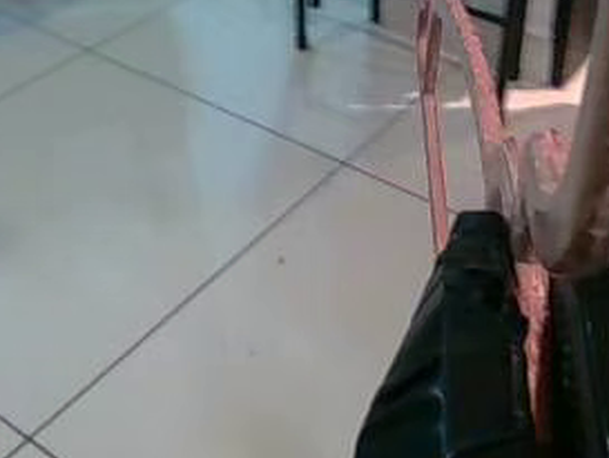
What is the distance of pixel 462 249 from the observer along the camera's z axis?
0.283 feet

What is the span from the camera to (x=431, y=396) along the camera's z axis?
0.069 m

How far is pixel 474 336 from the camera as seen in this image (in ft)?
0.240

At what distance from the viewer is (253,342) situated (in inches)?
41.23

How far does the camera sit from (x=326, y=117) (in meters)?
1.329

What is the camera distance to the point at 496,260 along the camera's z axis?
0.270ft

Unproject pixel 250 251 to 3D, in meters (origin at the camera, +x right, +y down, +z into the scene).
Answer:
(-0.063, 0.026, 1.148)

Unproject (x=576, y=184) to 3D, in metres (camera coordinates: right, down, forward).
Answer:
(0.019, -0.003, 0.061)

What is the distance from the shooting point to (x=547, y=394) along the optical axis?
7.4 centimetres

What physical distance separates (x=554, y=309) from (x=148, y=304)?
1.044m

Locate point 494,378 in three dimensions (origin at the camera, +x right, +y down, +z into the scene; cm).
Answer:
(1.5, 1.1, 6.9)

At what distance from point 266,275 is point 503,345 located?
1.046m

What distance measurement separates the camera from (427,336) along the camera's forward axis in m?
0.076

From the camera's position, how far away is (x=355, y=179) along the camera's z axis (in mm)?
1230
